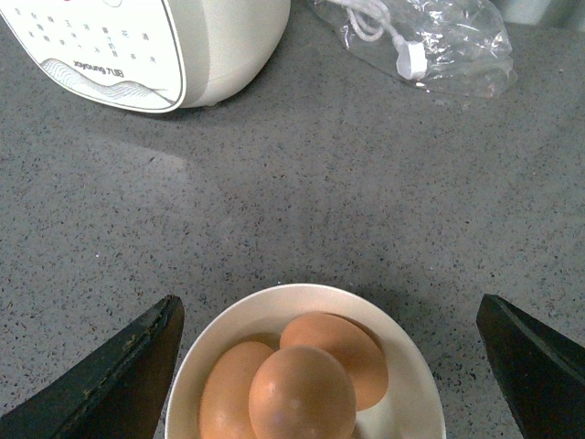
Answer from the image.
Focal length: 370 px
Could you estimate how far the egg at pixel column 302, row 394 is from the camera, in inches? 4.9 inches
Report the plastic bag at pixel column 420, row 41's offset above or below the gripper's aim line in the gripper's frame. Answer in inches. 1.9 inches up
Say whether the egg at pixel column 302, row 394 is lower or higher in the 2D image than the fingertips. lower
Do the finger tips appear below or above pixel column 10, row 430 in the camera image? above
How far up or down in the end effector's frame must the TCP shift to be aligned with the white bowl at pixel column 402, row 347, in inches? 2.5 inches down
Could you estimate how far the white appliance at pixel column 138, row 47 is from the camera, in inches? 9.7 inches
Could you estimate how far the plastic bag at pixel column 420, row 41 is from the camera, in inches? 13.2 inches
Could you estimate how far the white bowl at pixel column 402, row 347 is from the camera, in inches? 6.6 inches
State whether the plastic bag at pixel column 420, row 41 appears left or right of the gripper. right
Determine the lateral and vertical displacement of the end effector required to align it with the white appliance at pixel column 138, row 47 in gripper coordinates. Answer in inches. 4.5 inches to the left, 2.0 inches up
